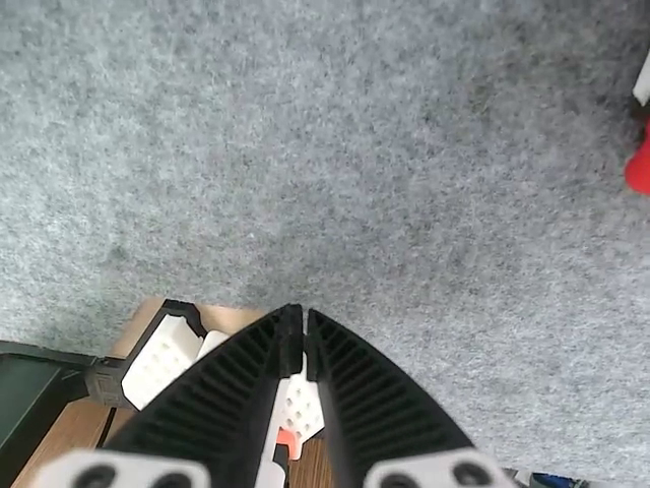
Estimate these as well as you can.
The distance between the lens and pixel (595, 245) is 0.183 metres.
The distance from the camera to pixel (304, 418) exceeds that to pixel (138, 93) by 0.071 metres.
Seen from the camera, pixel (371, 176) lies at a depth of 0.178 metres.
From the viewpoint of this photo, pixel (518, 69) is 0.151 metres away.
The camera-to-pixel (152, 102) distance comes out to 0.171 metres.
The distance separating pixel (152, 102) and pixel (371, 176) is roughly 0.086 metres.
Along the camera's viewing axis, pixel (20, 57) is 0.167 metres out.
